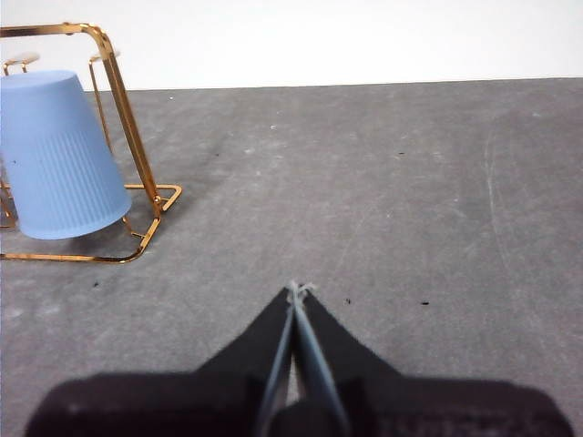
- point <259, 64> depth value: 28.4 inches
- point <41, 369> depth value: 10.1 inches
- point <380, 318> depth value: 10.8 inches
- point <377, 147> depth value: 19.6 inches
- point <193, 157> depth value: 20.0 inches
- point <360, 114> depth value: 23.4 inches
